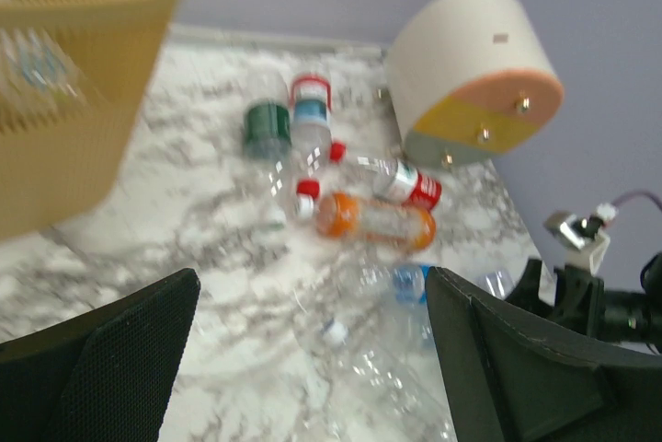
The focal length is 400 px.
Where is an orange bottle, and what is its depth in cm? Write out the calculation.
Location: (351, 216)
Edges: (372, 240), (380, 201)
Size in pixels = √((380 − 372)² + (240 − 201)²) = 40 px
Real size ≈ 5.5 cm
Distance from the camera = focal length × real size ÷ size in pixels = 400 × 5.5 ÷ 40 = 55.0 cm
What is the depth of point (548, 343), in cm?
7.9
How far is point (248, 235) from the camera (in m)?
0.506
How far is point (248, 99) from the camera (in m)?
0.587
